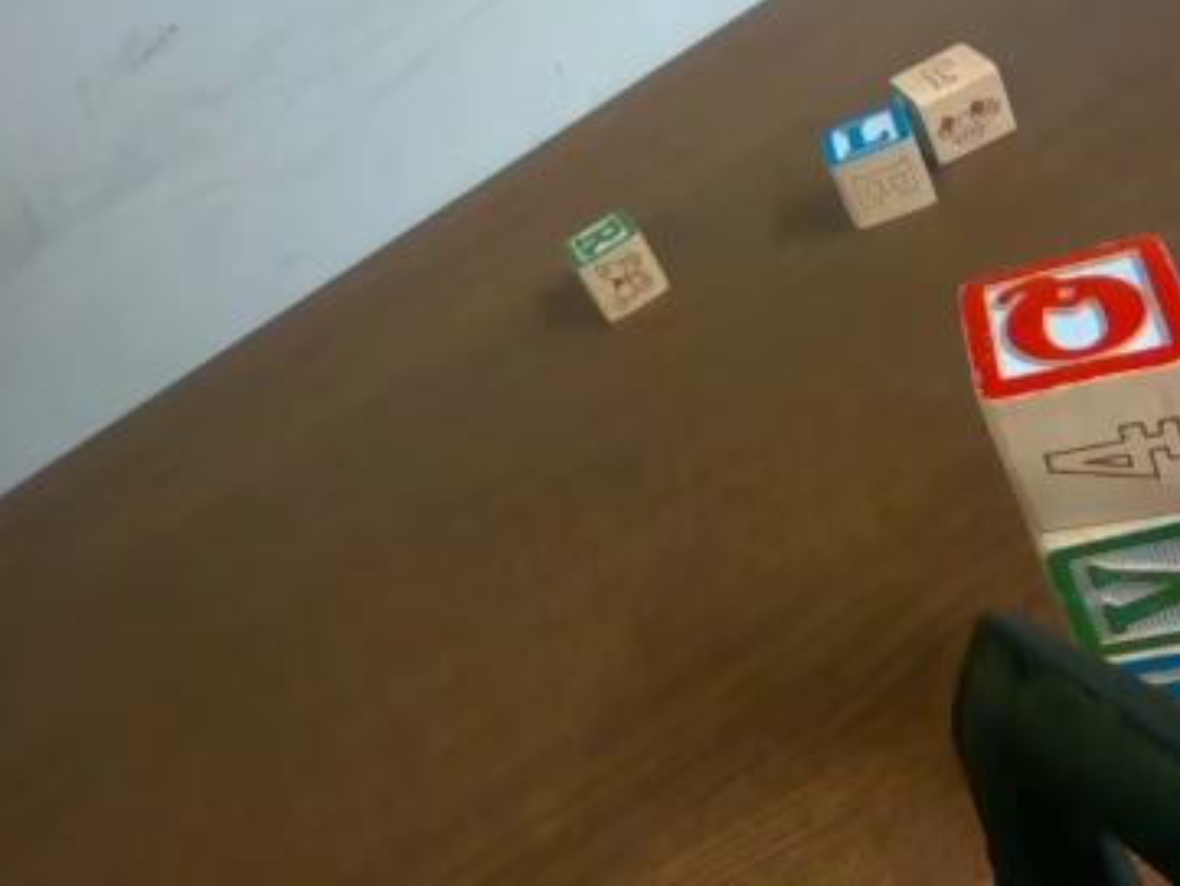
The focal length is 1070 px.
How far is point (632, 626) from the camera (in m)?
0.318
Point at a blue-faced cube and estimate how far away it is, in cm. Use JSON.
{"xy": [874, 152], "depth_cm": 38.9}
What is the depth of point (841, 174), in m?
0.397
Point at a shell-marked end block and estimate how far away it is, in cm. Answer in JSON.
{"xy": [612, 259], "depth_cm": 43.7}
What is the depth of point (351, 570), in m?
0.413
